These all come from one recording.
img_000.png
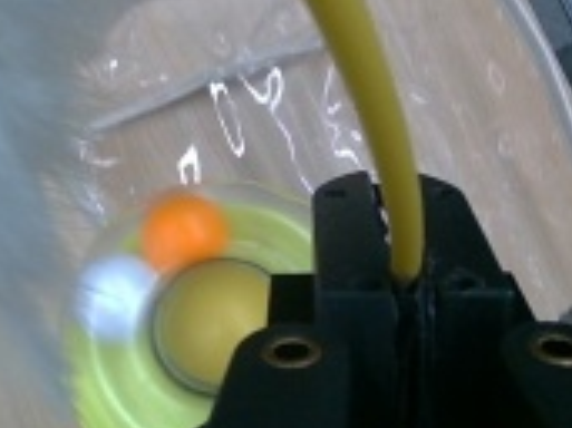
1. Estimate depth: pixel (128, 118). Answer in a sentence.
That's 46.0 cm.
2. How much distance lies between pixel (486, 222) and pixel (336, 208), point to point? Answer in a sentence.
The distance is about 42.9 cm.
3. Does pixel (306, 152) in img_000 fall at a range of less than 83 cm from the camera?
Yes
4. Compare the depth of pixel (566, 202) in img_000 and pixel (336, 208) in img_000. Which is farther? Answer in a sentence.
That's pixel (566, 202) in img_000.
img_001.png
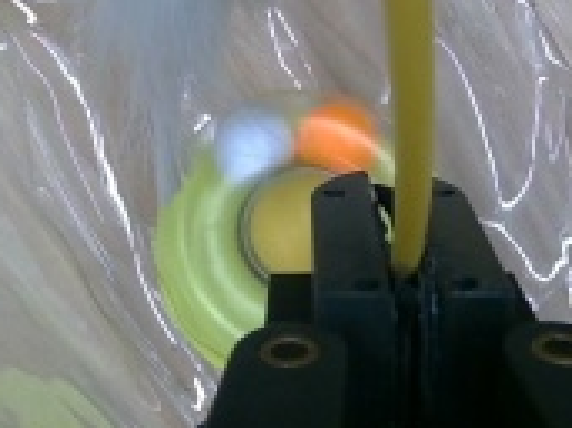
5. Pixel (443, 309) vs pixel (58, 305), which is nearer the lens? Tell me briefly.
Closer: pixel (443, 309)
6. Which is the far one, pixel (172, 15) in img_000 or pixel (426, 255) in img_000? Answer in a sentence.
I think pixel (172, 15) in img_000.
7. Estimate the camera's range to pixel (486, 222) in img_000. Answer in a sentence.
It's 51.3 cm away.
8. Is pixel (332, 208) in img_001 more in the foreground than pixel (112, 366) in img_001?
Yes
